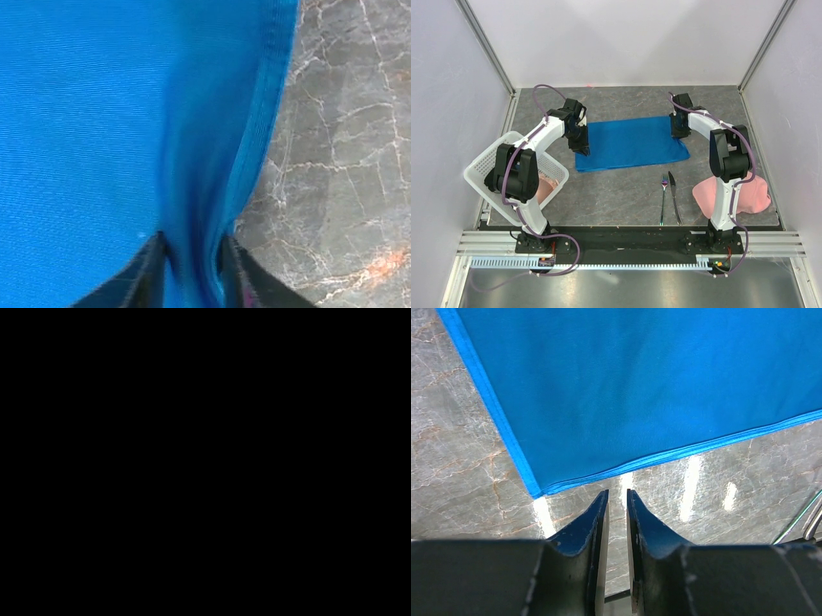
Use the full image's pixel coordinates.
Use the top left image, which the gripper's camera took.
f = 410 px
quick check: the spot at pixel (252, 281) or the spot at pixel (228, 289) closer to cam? The spot at pixel (252, 281).
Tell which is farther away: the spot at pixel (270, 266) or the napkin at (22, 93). The spot at pixel (270, 266).
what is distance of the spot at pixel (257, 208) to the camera 148 mm.
